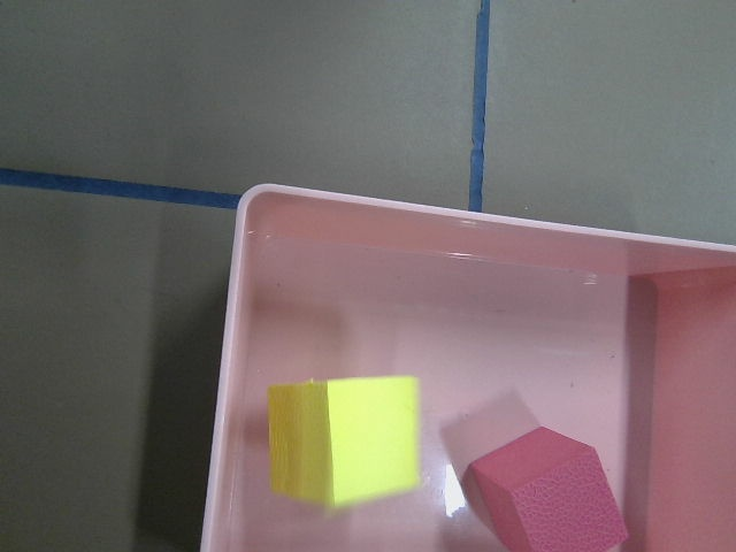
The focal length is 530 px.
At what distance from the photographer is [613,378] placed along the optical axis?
40.4cm

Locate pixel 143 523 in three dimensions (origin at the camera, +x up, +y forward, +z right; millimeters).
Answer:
(-153, 333, -140)

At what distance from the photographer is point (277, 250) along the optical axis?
35.9 cm

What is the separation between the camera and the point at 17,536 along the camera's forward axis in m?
0.318

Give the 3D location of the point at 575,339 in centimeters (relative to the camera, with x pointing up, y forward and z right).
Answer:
(-4.5, 39.9, 15.4)

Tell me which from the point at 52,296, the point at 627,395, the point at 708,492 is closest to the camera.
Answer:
the point at 52,296

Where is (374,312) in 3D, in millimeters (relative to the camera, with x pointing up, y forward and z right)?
(-23, 369, 4)

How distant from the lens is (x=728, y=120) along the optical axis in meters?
0.442

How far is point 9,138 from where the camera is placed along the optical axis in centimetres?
33.1

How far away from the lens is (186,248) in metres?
0.348

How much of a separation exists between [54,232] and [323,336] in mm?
181

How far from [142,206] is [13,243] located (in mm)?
78

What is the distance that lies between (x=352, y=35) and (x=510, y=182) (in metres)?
0.156

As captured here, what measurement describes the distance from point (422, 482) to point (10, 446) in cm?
26.0

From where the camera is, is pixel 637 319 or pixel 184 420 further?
pixel 637 319

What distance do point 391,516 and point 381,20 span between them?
0.349 metres

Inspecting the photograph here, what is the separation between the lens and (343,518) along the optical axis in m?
0.356

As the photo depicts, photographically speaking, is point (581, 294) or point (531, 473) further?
point (581, 294)

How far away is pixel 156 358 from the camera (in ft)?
1.115

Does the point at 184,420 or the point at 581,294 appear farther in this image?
the point at 581,294

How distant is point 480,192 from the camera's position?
15.48 inches

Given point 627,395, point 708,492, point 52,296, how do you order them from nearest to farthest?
point 52,296 < point 708,492 < point 627,395

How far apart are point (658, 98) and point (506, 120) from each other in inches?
5.34
